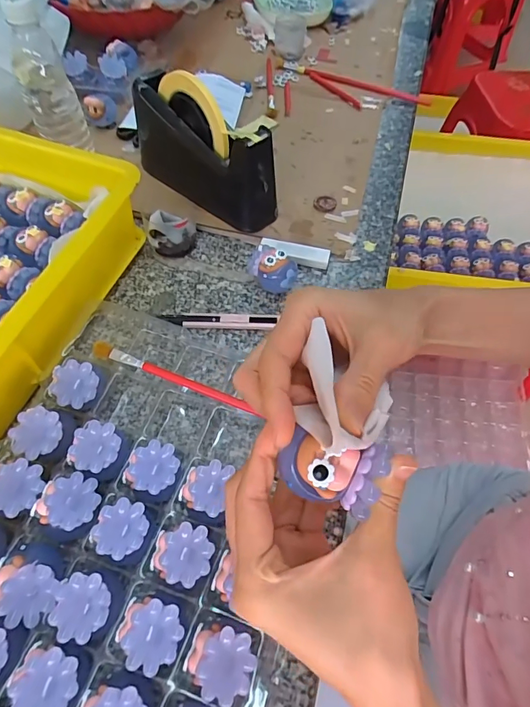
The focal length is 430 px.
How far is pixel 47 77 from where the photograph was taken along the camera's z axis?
0.480 meters

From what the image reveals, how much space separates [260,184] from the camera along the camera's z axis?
479mm

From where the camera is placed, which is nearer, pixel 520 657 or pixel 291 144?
pixel 520 657

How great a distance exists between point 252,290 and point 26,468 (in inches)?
10.69

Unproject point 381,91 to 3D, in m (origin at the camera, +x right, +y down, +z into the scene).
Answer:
(0.187, -0.419, 0.688)

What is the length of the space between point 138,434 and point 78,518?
0.301ft

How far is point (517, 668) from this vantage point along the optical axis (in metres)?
0.270

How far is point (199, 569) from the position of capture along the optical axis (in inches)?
11.34

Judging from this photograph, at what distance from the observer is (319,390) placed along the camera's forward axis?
0.198 meters

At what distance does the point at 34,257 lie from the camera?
0.447m

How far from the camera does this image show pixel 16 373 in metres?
0.373

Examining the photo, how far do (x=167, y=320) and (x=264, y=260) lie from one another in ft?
0.386

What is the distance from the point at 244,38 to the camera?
777 millimetres

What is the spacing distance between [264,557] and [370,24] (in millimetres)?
968

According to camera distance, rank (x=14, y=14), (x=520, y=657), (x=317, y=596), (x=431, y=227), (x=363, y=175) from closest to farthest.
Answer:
(x=317, y=596) → (x=520, y=657) → (x=14, y=14) → (x=363, y=175) → (x=431, y=227)

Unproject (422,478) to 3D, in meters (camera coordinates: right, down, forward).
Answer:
(0.186, 0.147, 0.508)

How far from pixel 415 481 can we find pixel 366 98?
580 mm

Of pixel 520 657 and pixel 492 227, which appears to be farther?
pixel 492 227

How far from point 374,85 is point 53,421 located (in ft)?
2.273

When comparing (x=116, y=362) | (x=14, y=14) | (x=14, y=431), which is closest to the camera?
(x=14, y=431)

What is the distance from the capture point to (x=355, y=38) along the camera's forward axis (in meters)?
0.787

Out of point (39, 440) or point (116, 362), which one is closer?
point (39, 440)

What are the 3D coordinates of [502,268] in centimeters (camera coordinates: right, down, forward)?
(42.4, -15.2, 76.9)
